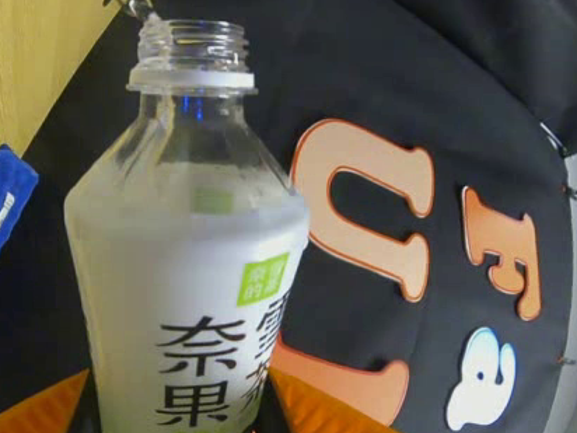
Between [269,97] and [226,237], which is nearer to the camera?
[226,237]

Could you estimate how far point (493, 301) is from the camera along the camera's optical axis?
77.7cm

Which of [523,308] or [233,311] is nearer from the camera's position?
[233,311]

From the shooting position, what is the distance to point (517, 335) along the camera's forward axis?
808 mm

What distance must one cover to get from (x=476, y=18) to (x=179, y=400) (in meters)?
1.017

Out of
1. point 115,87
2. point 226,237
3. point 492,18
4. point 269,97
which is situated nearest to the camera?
point 226,237

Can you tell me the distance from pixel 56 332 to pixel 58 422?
386mm

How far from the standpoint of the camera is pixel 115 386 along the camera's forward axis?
0.337 feet

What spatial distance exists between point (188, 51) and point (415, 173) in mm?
692

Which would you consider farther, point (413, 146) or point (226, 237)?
point (413, 146)

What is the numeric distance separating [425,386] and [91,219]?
68.2 centimetres

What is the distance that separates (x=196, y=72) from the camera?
0.287 ft

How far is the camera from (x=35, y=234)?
441mm

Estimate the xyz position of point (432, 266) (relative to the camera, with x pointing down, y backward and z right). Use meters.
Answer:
(0.094, -0.696, 0.235)

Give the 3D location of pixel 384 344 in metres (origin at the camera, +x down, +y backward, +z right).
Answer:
(0.205, -0.612, 0.145)

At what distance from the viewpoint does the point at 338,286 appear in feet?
1.947

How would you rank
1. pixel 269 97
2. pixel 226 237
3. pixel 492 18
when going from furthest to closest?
pixel 492 18 → pixel 269 97 → pixel 226 237

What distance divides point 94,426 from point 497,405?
0.861 meters

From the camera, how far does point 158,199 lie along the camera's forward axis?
0.085m

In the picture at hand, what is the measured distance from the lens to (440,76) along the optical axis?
0.855 m

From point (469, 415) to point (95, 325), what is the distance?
2.611 feet

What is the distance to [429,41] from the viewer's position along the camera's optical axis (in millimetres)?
862

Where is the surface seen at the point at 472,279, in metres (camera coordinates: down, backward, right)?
(0.131, -0.752, 0.335)
